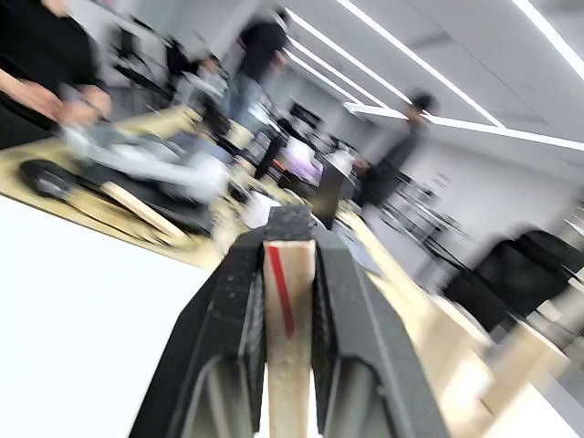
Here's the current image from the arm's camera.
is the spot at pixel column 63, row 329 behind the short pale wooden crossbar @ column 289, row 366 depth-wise Yes
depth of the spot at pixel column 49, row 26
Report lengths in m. About 0.918 m
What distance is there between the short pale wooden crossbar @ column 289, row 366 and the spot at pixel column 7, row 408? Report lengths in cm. About 27.9 cm
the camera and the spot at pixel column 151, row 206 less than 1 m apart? Yes
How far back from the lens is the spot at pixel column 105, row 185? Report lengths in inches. About 19.1 in
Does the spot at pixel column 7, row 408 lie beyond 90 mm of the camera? Yes
